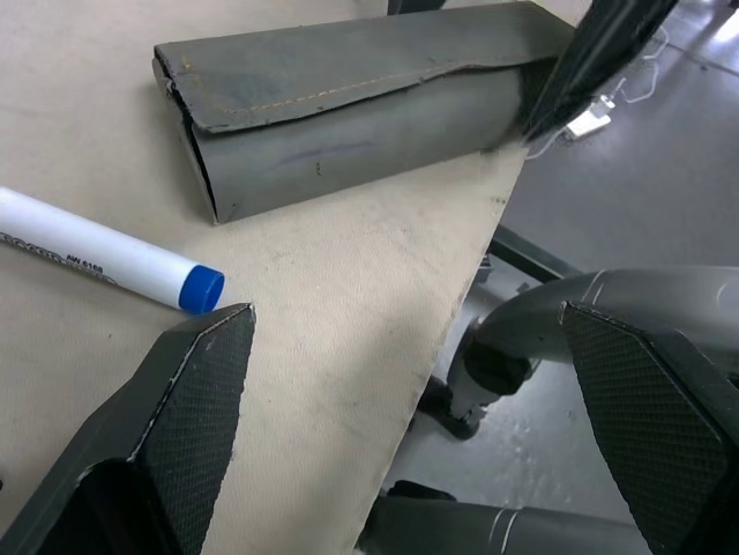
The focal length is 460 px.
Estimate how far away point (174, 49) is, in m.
0.13
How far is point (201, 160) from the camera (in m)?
0.12
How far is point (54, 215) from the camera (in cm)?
12.0
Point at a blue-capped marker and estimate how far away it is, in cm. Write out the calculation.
Pixel: (109, 254)
Edge pixels: (96, 278), (114, 230)
Span in pixels = sqrt((114 - 96)**2 + (278 - 230)**2) = 51 px
Actual span ~ 1.3 cm
Distance from the camera = focal length * actual span / span in pixels = 460 * 1.3 / 51 = 11.7 cm
